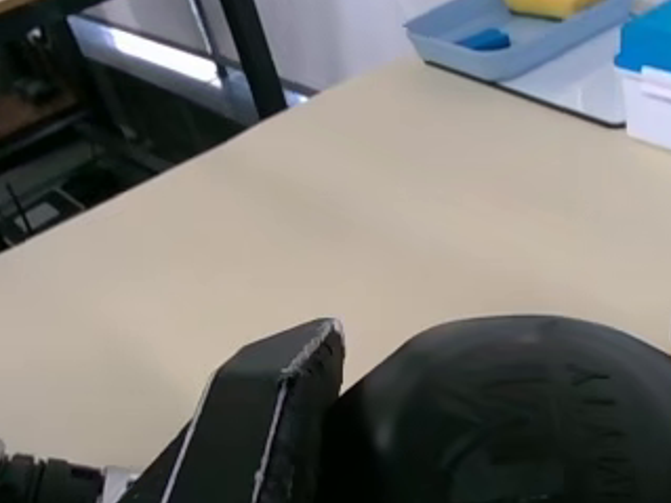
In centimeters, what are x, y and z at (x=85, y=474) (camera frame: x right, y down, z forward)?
(-10.2, 9.1, 34.7)

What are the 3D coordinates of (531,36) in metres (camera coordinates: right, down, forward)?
(0.206, -0.225, 0.866)

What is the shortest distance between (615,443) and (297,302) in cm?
54.4

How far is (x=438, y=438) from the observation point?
7.4 cm

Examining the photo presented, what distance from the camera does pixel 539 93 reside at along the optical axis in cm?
76.7

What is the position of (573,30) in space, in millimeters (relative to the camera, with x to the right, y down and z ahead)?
(236, -220, 814)

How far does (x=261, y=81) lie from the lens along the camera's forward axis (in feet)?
5.227

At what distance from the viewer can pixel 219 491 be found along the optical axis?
64mm

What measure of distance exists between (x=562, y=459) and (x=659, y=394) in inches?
0.56

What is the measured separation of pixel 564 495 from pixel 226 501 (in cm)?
2.7

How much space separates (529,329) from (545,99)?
2.329 feet

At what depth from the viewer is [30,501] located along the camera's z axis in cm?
32.8

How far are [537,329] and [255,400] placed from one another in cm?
3.0

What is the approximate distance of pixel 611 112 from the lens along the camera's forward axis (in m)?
0.708

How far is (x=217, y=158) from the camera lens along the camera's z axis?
2.760ft

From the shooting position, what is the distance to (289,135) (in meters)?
0.840

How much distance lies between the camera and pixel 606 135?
0.687m

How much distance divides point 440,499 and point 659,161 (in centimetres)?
62.5
